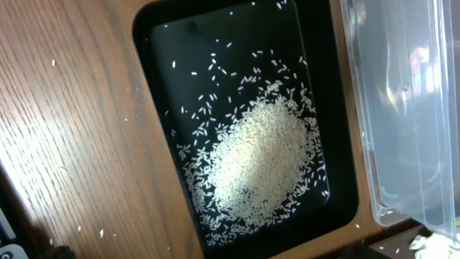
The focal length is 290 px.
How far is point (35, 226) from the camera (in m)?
0.288
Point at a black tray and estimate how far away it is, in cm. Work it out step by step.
Location: (180, 26)
Edge pixels: (169, 145), (342, 88)
Span in the image = √((342 − 169)² + (145 − 88)²) = 182 px
Actual span ≈ 18.9 cm
Depth = focal length × actual span ÷ span in the image = 290 × 18.9 ÷ 182 = 30.1 cm
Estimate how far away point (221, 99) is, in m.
0.301
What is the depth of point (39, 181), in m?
0.281
